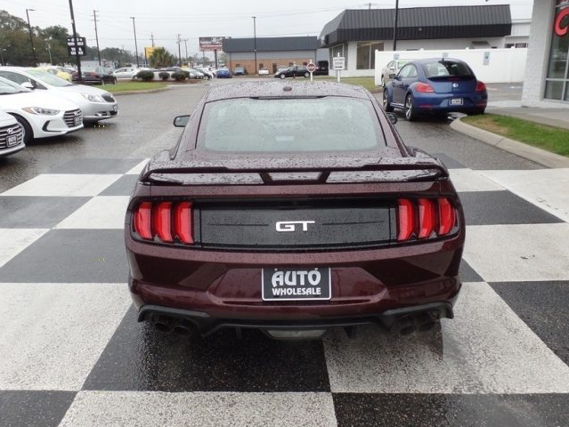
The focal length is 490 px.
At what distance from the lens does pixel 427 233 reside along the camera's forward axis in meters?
2.50

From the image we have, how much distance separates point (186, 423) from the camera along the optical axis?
2.35 meters

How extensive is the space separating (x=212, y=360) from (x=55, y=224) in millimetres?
3272

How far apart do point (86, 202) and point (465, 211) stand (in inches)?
180

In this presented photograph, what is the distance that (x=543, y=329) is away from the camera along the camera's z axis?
319cm

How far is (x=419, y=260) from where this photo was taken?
244 cm

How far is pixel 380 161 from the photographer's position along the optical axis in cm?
267

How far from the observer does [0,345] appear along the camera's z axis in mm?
2985

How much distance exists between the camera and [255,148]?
306 centimetres

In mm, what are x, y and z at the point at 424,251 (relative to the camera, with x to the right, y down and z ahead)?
(695, 188, 2453)

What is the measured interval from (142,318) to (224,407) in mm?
623

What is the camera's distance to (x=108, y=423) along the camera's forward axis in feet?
7.67

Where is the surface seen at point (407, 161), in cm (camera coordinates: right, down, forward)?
(67, -28, 268)

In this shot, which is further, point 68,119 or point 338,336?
point 68,119

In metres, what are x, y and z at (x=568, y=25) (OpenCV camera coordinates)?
(8.47, -5.62, 14.83)

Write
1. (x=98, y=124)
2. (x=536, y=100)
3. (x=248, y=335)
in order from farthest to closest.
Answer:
(x=536, y=100) > (x=98, y=124) > (x=248, y=335)

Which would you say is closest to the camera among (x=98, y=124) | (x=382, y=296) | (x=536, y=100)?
(x=382, y=296)

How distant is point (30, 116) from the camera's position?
982 cm

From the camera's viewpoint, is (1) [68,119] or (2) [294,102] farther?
(1) [68,119]

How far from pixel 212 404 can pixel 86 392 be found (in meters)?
0.69

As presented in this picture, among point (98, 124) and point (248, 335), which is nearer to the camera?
point (248, 335)

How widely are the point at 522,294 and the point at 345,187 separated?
6.89 feet

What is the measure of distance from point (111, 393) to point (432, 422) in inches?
64.5
